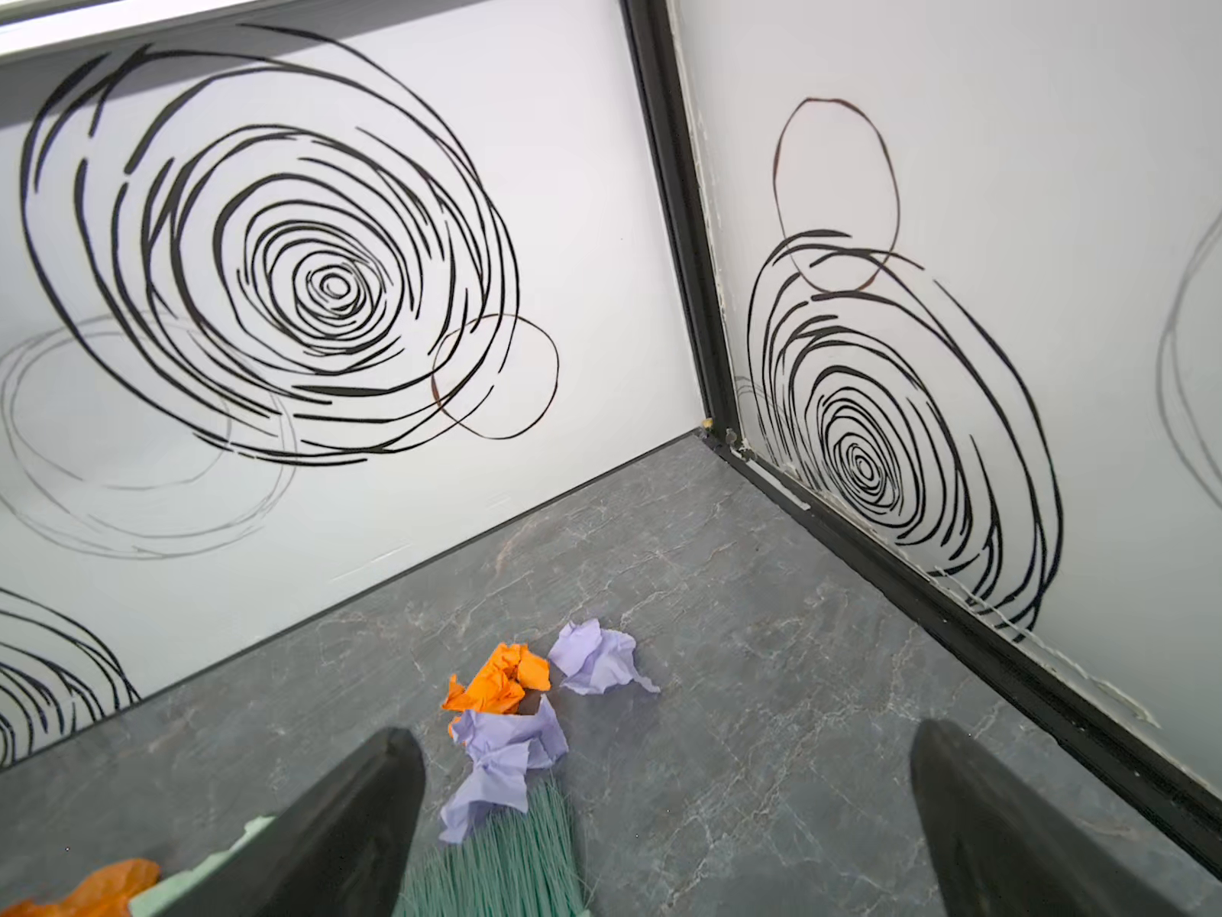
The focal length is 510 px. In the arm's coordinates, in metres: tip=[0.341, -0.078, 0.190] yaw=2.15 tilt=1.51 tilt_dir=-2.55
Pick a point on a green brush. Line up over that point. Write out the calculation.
Green brush: pixel (505, 873)
Where the gripper would land: below the picture
Error right in the picture ≈ -0.132 m
Error up in the picture ≈ 0.069 m
Picture right, in the arm's axes = (cos(yaw), sin(yaw)) = (cos(2.15), sin(2.15)) = (-0.547, 0.837)
Picture up, in the arm's axes = (-sin(yaw), cos(yaw)) = (-0.837, -0.547)
Move = error right · picture right + error up · picture up = -0.132 · (-0.547, 0.837) + 0.069 · (-0.837, -0.547) = (0.014, -0.148) m
Goal = tip + move = (0.341, -0.078) + (0.014, -0.148) = (0.355, -0.226) m
Length of the move = √(0.014² + (-0.148)²) = 0.149 m
Lined up before the move (within 0.02 m)? 0.149 ≥ 0.02, so no
